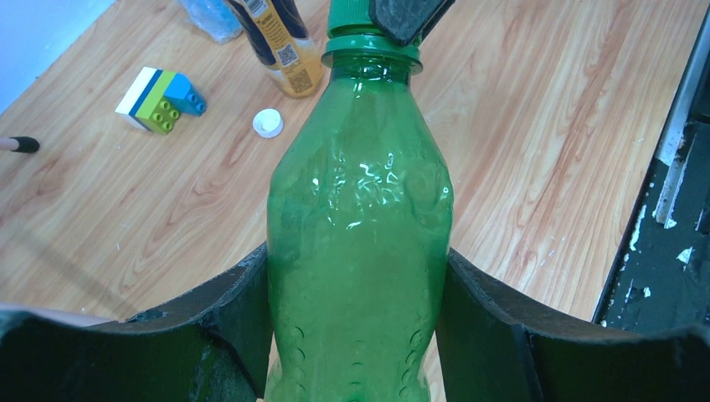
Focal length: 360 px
Q: Which of the cap at pixel x=267, y=123 or the green bottle at pixel x=361, y=196 survives longer if the picture is cropped upward from its bottom?
A: the cap
Q: Moving at the same steady speed straight from the camera, which could the gripper reach last, the cap at pixel x=267, y=123 or the green bottle at pixel x=361, y=196?
A: the cap
Q: If the green bottle at pixel x=361, y=196 and the cap at pixel x=267, y=123 were slid sideways until both sat on one line of sight from the camera, which would block the view of the other, the cap at pixel x=267, y=123 or the green bottle at pixel x=361, y=196?
A: the green bottle
